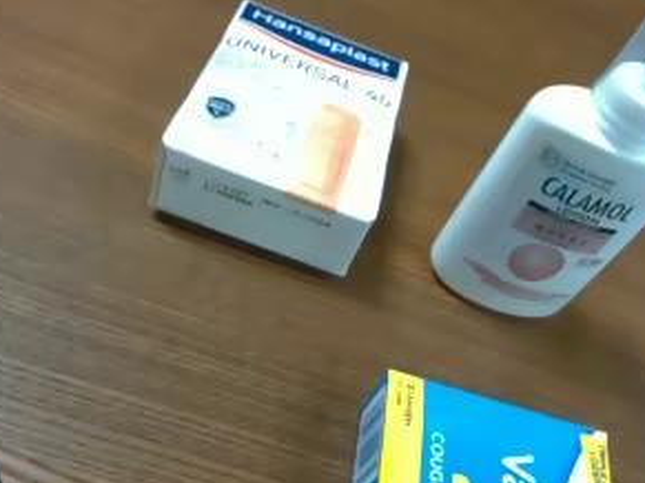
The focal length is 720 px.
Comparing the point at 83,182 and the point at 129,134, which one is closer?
the point at 83,182

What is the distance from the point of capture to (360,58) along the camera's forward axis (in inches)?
12.45

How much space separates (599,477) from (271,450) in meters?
0.11

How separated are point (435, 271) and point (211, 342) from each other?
104 mm

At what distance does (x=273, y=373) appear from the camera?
0.822ft

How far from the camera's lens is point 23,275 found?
9.72 inches

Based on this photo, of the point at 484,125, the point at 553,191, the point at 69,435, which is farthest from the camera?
the point at 484,125

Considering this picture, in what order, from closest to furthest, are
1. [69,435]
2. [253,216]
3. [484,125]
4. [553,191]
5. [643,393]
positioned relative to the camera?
[69,435]
[553,191]
[253,216]
[643,393]
[484,125]

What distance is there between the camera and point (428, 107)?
0.38m

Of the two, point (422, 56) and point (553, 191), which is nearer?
point (553, 191)

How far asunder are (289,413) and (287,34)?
16.2 centimetres

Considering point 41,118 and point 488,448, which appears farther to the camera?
point 41,118

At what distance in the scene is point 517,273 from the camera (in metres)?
0.28

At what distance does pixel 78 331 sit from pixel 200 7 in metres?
0.20

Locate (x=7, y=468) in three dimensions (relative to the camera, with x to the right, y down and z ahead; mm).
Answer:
(-89, 64, 206)

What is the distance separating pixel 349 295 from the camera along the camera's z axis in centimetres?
28.2

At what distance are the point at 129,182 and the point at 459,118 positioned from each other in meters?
0.18

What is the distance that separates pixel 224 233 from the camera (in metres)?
0.28

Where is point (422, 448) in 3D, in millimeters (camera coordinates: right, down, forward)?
(30, 63, 215)

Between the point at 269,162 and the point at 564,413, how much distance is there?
0.490 feet

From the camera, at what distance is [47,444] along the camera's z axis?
21.4 centimetres

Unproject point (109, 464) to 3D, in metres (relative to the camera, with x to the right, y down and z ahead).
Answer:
(-0.063, 0.066, 0.215)

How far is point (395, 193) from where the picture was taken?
0.33 metres
